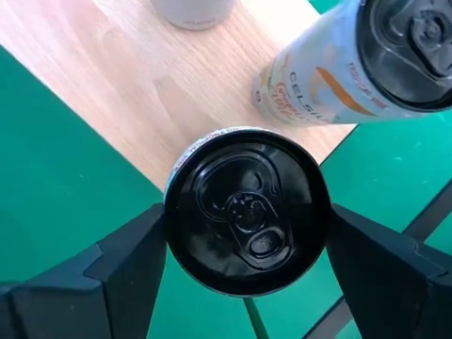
What do the fingertips have to move, sideways, up/down and forward/back, to reach the black-topped can at pixel column 246, row 211?
0.1 in left, 0.3 in up, 0.2 in back
